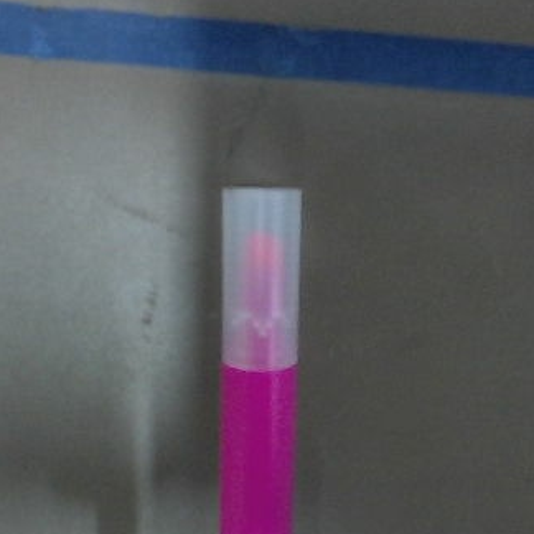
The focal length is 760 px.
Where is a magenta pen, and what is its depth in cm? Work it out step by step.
Pixel: (261, 218)
Endpoints: (222, 458), (293, 459)
Size in the image = sqrt((293 - 222)^2 + (459 - 458)^2) = 71 px
Real size ≈ 1.5 cm
Distance from the camera = focal length * real size / size in the image = 760 * 1.5 / 71 = 16.1 cm
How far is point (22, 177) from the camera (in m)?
0.146
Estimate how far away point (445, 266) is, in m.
0.154
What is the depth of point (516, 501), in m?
0.165
